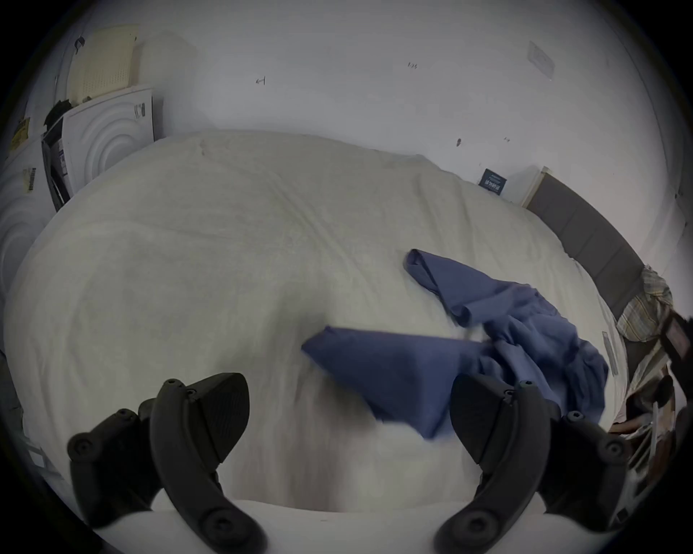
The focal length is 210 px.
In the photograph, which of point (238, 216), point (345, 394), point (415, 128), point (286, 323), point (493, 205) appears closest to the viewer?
point (345, 394)

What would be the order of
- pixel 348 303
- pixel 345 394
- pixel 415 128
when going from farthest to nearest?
1. pixel 415 128
2. pixel 348 303
3. pixel 345 394

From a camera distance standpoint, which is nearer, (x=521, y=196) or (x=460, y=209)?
(x=460, y=209)

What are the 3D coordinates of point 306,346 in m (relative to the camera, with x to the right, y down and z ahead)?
(-0.032, 0.055, 0.155)

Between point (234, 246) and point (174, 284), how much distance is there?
0.08 metres

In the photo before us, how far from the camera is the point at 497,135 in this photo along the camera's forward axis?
0.71 m

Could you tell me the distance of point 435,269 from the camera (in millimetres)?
234

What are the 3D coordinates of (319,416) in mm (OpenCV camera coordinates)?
(-19, 98, 123)

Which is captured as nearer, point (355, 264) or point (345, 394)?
point (345, 394)

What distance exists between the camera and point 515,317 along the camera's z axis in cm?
20.1

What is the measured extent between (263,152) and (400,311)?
510 millimetres

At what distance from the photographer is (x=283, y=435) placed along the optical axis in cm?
10.9

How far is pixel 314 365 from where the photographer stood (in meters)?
0.15

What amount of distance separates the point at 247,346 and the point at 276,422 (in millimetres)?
63

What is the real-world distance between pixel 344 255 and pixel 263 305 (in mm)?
109

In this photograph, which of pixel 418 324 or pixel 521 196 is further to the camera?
pixel 521 196

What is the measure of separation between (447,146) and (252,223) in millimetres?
1025

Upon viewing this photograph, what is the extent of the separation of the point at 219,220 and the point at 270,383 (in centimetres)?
21.5

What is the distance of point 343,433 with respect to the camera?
0.388 ft

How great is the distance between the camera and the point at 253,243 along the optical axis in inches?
8.55

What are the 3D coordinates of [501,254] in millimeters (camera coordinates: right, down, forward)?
(327, -48, 355)

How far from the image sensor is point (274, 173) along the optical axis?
13.88 inches

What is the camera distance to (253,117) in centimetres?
71.5
